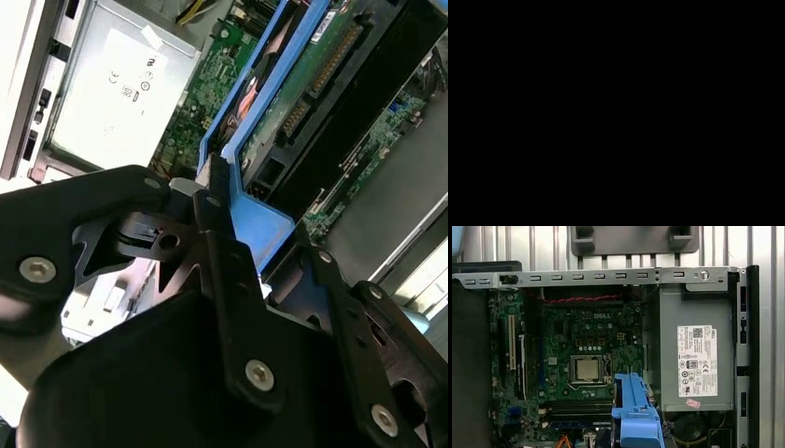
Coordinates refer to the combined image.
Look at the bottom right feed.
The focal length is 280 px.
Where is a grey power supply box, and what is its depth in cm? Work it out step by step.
Location: (694, 349)
Endpoints: (698, 283), (701, 409)
Size in the image = √((701 − 698)² + (409 − 283)²) = 126 px
Physical size ≈ 13.6 cm
Distance from the camera = focal length × physical size ÷ size in the image = 280 × 13.6 ÷ 126 = 30.2 cm
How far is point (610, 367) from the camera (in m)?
0.442
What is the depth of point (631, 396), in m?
0.192
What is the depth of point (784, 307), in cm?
45.5
